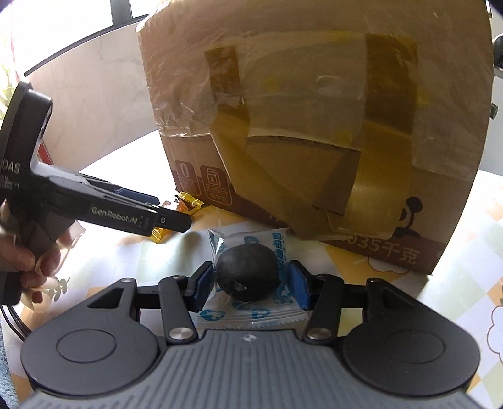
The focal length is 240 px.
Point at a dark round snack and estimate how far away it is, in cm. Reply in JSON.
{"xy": [247, 269], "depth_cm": 13.0}
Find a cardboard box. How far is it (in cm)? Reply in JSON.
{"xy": [374, 104], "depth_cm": 10.2}
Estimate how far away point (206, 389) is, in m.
0.04
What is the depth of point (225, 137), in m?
0.14
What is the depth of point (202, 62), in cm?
15.1
